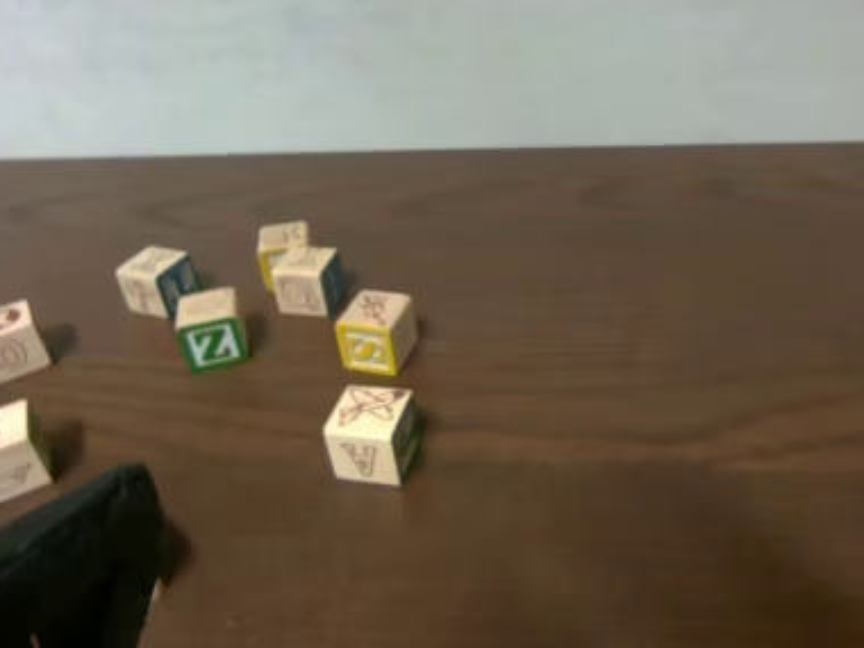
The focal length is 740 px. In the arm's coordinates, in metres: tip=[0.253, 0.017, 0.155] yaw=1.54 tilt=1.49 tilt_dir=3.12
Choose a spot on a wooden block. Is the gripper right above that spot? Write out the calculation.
Wooden block: at (1, 469)
Going straight down, the gripper lands: below the image
Error right in the image ≈ -0.228 m
Error up in the image ≈ 0.155 m
Image right, in the arm's axes = (cos(yaw), sin(yaw)) = (cos(1.54), sin(1.54)) = (0.031, 1.000)
Image up, in the arm's axes = (-sin(yaw), cos(yaw)) = (-1.000, 0.031)
Move = error right · image right + error up · image up = -0.228 · (0.031, 1.000) + 0.155 · (-1.000, 0.031) = (-0.162, -0.223) m
Goal = tip + move = (0.253, 0.017) + (-0.162, -0.223) = (0.091, -0.206) m
Length of the move = √((-0.162)² + (-0.223)²) = 0.276 m
Lined up (within 0.02 m)? 0.276 ≥ 0.02, so no
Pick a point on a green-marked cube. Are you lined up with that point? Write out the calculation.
Green-marked cube: at (208, 321)
Going straight down, the gripper lands: below the image
Error right in the image ≈ -0.165 m
Error up in the image ≈ 0.238 m
Image right, in the arm's axes = (cos(yaw), sin(yaw)) = (cos(1.54), sin(1.54)) = (0.031, 1.000)
Image up, in the arm's axes = (-sin(yaw), cos(yaw)) = (-1.000, 0.031)
Move = error right · image right + error up · image up = -0.165 · (0.031, 1.000) + 0.238 · (-1.000, 0.031) = (-0.243, -0.158) m
Goal = tip + move = (0.253, 0.017) + (-0.243, -0.158) = (0.010, -0.141) m
Length of the move = √((-0.243)² + (-0.158)²) = 0.290 m
Lined up (within 0.02 m)? 0.290 ≥ 0.02, so no
